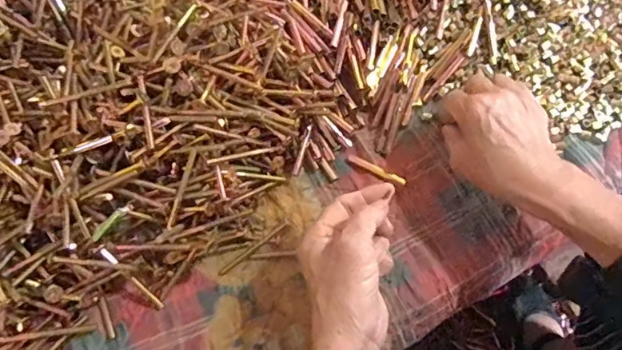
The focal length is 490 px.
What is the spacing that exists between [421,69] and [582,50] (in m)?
0.157

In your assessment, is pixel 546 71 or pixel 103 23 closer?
pixel 546 71

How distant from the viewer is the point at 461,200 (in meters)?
0.429

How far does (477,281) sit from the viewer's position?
41.0 cm

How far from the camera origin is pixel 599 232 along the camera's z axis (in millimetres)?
320

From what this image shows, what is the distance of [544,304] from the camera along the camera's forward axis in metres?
0.713

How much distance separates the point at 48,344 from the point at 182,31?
277 millimetres

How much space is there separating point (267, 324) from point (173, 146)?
0.536ft

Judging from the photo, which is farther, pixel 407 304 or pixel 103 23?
pixel 103 23

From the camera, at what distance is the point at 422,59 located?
1.586 feet

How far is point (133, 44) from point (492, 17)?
1.103 feet

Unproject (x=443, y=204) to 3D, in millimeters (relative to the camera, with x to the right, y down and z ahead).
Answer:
(119, 26, 430)

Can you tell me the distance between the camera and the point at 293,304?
41.4 cm

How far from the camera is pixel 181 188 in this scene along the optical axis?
42.1 centimetres

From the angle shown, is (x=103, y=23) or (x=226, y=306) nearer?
(x=226, y=306)

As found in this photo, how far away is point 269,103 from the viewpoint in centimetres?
44.7

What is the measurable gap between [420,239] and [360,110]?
136 mm

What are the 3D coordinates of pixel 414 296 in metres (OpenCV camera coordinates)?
(0.087, 0.101, 0.403)

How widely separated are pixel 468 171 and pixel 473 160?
0.042 feet

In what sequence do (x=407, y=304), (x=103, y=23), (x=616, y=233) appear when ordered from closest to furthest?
1. (x=616, y=233)
2. (x=407, y=304)
3. (x=103, y=23)

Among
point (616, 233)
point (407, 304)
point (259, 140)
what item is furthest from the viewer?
point (259, 140)

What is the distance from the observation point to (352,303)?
322 millimetres

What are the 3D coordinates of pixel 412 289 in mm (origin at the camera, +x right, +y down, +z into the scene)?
(86, 96, 404)
